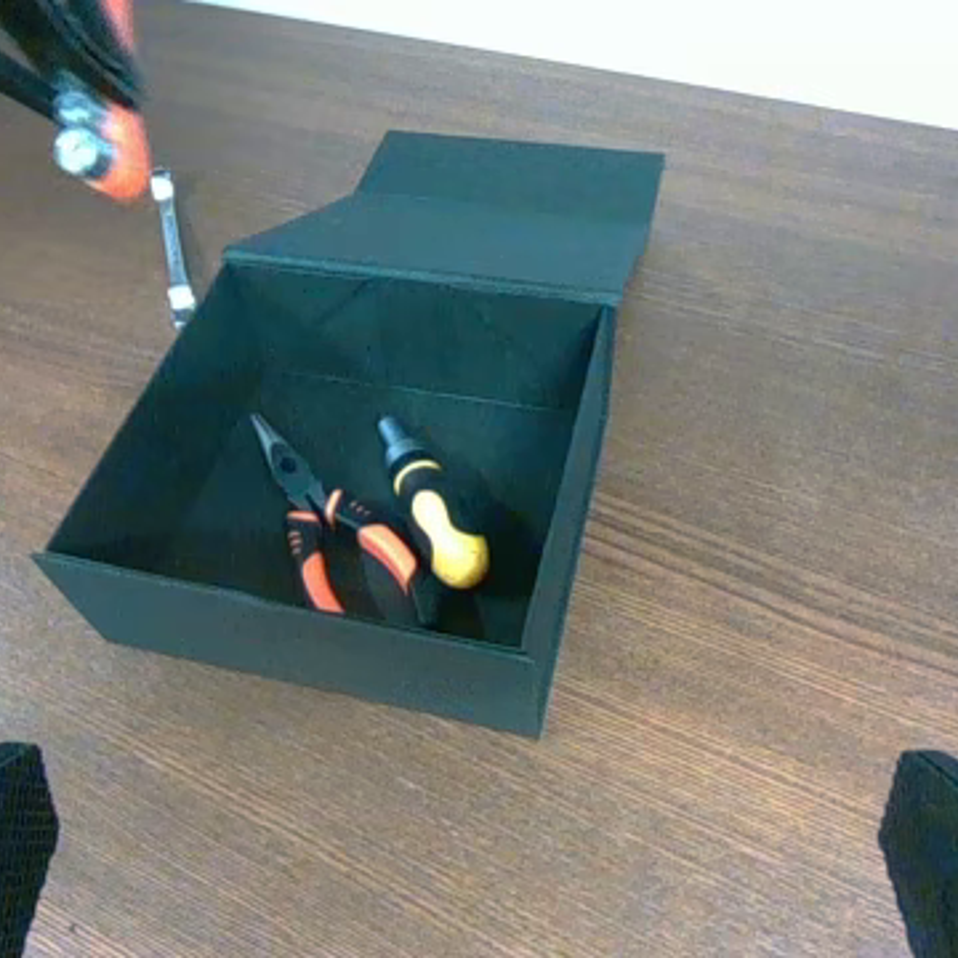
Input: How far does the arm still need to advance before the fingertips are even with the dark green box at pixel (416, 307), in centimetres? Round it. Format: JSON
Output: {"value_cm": 35}
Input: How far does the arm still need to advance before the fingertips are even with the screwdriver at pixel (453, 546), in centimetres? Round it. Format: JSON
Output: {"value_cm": 27}
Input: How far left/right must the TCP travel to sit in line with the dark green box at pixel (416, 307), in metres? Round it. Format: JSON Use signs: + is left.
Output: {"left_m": 0.03}
